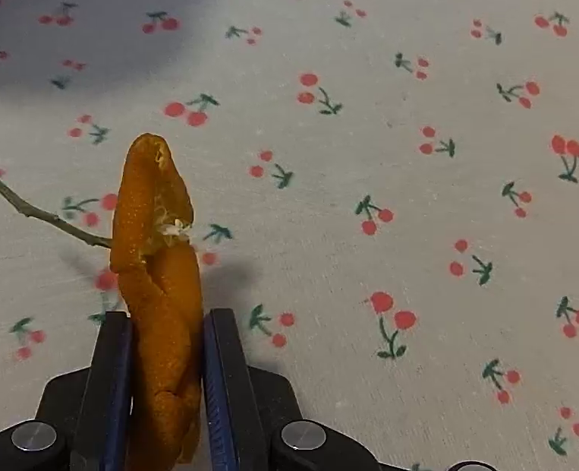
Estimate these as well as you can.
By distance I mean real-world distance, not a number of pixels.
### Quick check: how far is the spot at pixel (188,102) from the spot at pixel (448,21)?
about 9.5 cm

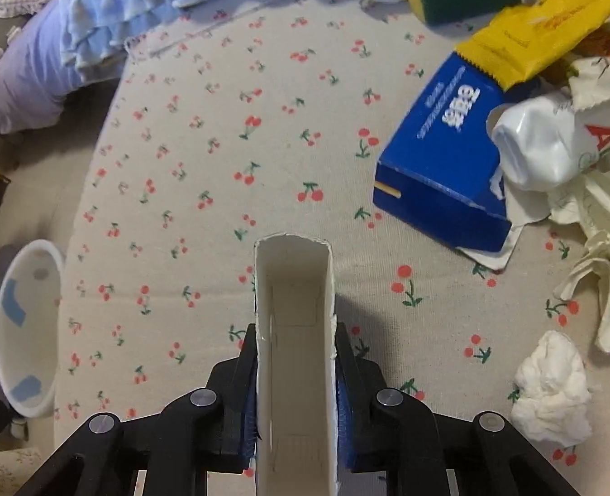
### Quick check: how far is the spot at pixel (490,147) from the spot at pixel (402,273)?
about 6.7 cm

